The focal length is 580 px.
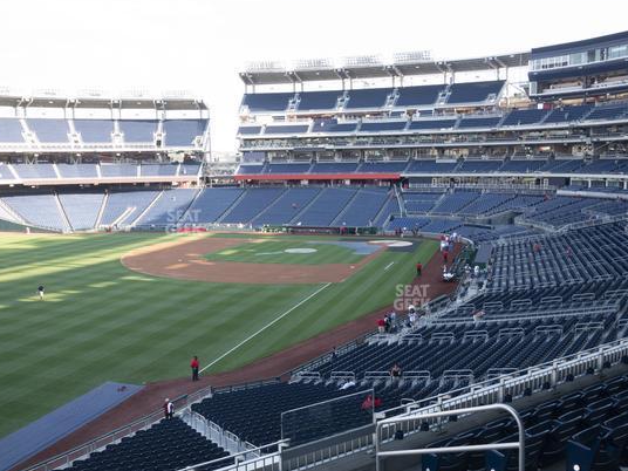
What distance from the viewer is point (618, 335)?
16.7 meters

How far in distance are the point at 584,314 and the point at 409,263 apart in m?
25.2

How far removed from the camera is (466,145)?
74.8 metres

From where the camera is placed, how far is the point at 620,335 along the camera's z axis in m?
16.6

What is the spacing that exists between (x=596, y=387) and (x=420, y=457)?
4345 millimetres

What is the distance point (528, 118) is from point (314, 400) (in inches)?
2408

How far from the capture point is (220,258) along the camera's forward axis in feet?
165

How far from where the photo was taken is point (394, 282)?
39.7 m

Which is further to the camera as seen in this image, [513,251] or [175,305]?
[513,251]

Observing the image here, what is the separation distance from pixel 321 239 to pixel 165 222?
24.4 metres

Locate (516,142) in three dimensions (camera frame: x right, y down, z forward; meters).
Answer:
(23.90, -11.01, 69.05)

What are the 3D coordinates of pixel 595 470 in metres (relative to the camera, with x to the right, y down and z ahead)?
(3.67, 3.06, 7.56)

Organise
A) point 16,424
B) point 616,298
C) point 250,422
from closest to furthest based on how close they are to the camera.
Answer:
point 250,422
point 16,424
point 616,298

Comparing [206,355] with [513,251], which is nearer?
[206,355]

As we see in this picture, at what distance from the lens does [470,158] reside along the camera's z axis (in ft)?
246

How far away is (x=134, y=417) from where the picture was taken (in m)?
19.3

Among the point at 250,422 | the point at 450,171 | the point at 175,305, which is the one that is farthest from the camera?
the point at 450,171

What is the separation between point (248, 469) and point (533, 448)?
14.7 feet

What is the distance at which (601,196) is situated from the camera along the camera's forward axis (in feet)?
180

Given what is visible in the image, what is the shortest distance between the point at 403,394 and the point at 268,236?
52542mm

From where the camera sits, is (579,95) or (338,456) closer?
(338,456)

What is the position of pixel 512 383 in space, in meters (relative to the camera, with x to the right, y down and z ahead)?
(4.05, 3.03, 11.82)

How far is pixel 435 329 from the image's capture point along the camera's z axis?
25887mm
